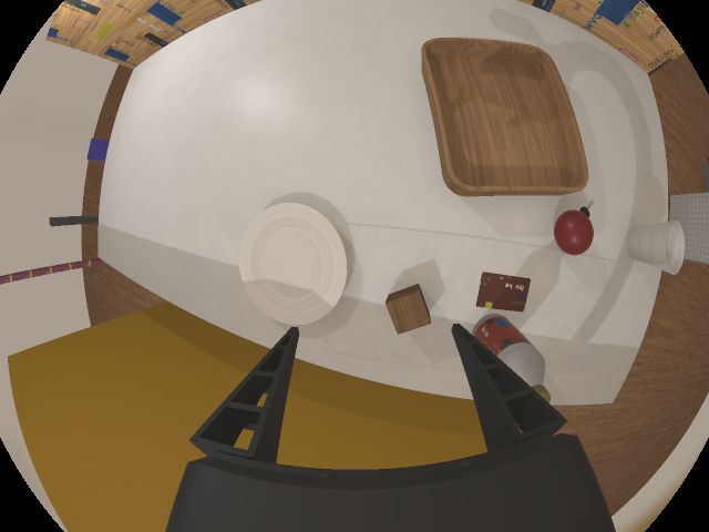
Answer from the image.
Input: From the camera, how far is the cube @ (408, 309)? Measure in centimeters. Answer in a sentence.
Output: Looking through the camera, the cube @ (408, 309) is about 31.3 centimeters away.
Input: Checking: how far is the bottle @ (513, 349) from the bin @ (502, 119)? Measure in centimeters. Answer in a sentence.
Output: The distance of the bottle @ (513, 349) from the bin @ (502, 119) is about 33.2 centimeters.
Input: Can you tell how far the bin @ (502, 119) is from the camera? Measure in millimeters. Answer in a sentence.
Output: From where the picture was taken, the bin @ (502, 119) is about 285 millimeters away.
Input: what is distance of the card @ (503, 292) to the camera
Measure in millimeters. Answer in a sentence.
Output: The z-distance from the camera to the card @ (503, 292) is 323 millimeters.
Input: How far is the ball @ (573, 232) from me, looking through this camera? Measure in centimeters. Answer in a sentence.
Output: From where the picture was taken, the ball @ (573, 232) is about 23.4 centimeters away.
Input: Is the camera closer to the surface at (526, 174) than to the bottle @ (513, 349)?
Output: No
